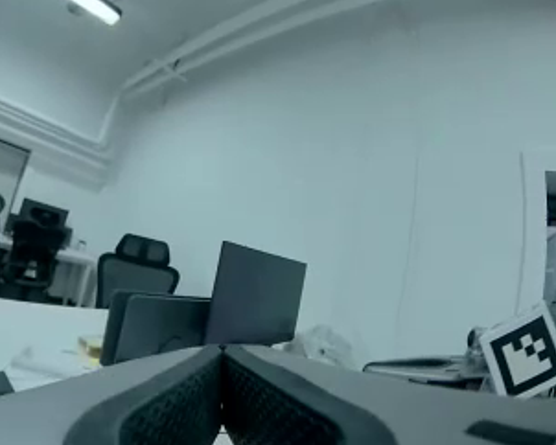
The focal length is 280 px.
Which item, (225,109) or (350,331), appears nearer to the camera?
(350,331)

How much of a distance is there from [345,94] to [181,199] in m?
1.542

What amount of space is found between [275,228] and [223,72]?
174.6cm

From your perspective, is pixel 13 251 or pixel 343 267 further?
pixel 13 251

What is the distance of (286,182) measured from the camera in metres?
1.773

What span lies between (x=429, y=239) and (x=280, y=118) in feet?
4.136

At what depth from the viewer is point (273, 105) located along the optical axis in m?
2.000

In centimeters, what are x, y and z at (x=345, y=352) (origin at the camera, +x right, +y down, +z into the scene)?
(31.8, 58.8, 122.4)

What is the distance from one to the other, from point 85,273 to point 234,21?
3056 millimetres

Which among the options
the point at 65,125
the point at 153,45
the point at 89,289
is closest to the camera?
the point at 65,125

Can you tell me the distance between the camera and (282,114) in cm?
192.9

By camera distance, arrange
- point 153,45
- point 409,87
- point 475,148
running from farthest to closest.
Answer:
1. point 153,45
2. point 409,87
3. point 475,148

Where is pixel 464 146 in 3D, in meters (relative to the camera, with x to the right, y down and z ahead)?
(0.935, -0.361, 1.269)

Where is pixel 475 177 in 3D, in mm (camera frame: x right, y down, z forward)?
(944, -200, 1218)

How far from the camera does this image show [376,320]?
4.275 feet

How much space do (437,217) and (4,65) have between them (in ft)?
13.000

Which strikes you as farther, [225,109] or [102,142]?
[102,142]

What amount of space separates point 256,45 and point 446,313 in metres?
2.518

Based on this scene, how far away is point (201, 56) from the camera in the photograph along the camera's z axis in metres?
2.191

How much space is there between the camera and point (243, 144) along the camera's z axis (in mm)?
2062

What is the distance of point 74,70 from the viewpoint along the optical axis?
2.440 m

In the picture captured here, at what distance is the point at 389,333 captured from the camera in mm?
1255

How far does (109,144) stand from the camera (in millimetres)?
3119
